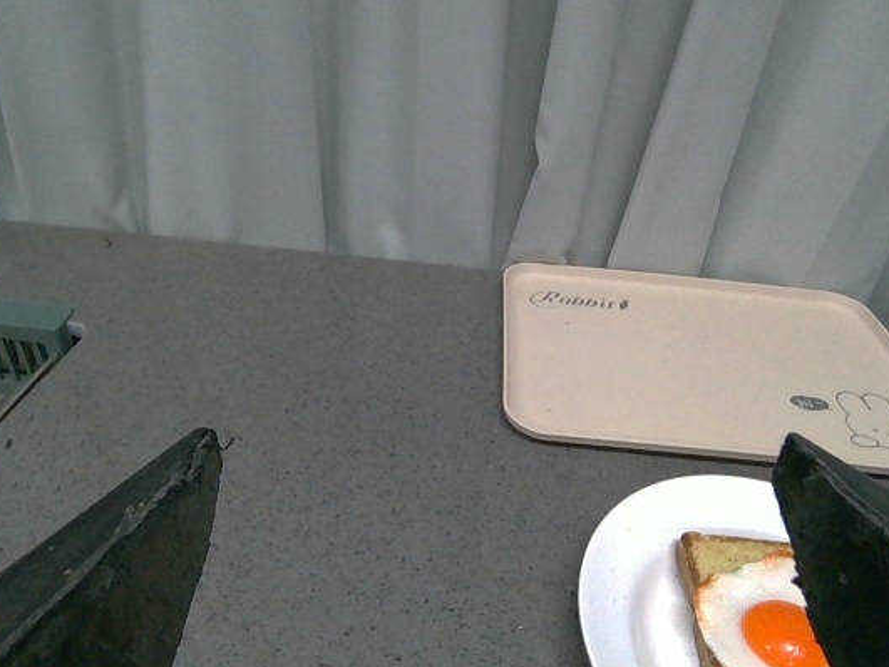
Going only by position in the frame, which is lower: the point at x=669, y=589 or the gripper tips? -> the point at x=669, y=589
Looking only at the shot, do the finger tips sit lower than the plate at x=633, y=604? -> no
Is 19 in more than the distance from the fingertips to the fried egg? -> yes
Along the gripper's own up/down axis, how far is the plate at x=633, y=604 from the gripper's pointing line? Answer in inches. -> down 10.1 in
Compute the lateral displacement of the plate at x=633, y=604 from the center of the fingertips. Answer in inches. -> right 4.2 in
